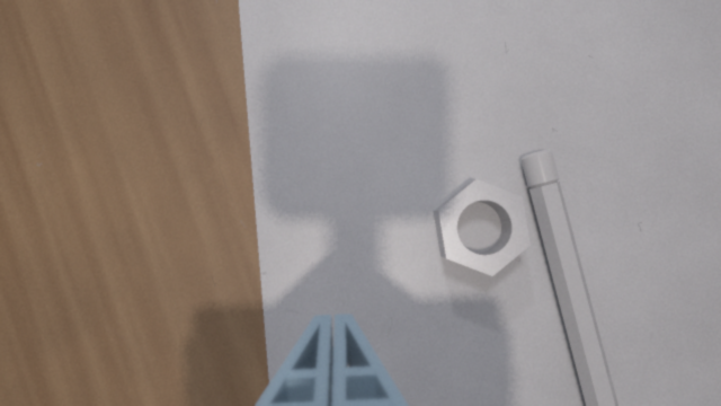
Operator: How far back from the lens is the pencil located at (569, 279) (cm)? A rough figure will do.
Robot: It's 18 cm away.
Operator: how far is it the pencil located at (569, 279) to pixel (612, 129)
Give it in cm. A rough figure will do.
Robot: approx 5 cm
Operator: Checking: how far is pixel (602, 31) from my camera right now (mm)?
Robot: 195 mm, roughly.
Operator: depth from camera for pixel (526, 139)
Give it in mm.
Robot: Pixel (526, 139) sits about 194 mm away.
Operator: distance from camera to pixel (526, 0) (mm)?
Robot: Close to 195 mm.
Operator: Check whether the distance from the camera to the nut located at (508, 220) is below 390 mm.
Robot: yes
